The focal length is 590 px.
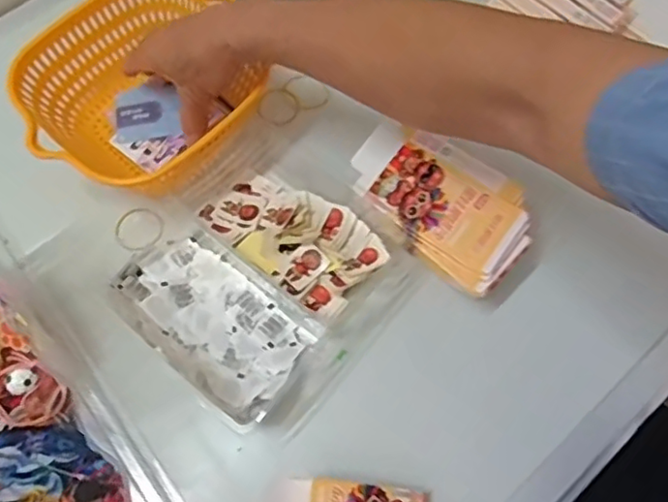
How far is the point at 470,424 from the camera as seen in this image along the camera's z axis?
56.6 centimetres

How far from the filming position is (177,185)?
0.565 m

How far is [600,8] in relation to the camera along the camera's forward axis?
578mm

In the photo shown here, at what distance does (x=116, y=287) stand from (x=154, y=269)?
40mm

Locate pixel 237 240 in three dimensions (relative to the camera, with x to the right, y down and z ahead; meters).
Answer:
(-0.086, -0.009, 0.529)

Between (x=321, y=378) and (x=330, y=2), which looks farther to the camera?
(x=321, y=378)

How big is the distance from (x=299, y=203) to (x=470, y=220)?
15.4 centimetres

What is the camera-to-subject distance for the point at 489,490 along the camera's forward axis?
552mm

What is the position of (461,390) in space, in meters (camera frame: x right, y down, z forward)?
(0.122, 0.133, 0.569)

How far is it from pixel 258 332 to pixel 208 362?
0.159 ft

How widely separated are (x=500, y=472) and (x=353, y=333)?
0.198m

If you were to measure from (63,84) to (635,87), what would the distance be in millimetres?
530

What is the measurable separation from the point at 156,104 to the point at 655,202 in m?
0.475

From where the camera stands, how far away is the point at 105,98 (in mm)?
609

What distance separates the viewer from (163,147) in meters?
0.577

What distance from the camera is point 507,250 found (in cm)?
47.2

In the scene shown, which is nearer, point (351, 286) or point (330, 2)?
point (330, 2)

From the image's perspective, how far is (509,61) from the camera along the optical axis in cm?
33.6

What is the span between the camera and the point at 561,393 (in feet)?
1.782

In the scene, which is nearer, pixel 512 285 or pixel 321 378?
pixel 321 378

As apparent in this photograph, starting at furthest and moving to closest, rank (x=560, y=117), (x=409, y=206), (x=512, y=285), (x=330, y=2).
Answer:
(x=512, y=285)
(x=409, y=206)
(x=330, y=2)
(x=560, y=117)

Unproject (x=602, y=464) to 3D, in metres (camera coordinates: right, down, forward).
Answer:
(0.233, 0.185, 0.516)

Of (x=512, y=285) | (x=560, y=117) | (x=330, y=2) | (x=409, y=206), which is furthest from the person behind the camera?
(x=512, y=285)
